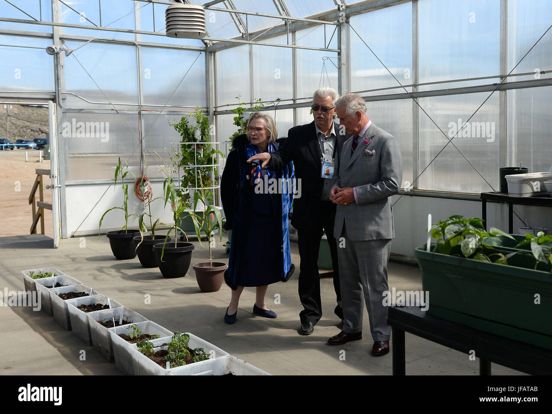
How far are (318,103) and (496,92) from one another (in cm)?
254

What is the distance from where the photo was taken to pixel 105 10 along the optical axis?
8.00 meters

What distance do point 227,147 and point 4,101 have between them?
3250 millimetres

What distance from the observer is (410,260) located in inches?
231

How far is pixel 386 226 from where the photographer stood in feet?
9.67

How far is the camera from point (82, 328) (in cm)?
349

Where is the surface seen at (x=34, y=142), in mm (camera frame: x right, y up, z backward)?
(-16650, 4431, -37248)

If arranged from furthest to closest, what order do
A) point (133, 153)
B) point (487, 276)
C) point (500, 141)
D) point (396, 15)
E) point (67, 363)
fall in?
point (133, 153), point (396, 15), point (500, 141), point (67, 363), point (487, 276)

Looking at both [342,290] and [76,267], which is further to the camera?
[76,267]

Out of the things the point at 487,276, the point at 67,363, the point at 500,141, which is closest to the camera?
the point at 487,276

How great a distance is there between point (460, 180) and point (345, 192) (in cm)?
294

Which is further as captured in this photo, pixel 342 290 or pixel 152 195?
pixel 152 195

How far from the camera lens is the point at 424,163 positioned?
227 inches

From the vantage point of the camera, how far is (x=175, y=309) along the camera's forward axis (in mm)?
4210

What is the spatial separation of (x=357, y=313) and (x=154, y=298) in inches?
78.6

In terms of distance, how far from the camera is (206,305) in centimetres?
433

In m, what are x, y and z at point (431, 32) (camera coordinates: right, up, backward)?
(1.61, 1.80, -5.57)

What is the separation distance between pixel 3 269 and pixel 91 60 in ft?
12.1

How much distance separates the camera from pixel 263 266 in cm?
366

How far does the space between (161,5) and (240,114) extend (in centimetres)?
325

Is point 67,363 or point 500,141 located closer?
point 67,363

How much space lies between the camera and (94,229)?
821cm

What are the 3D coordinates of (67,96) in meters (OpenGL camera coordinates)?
(-3.06, 1.62, -7.93)
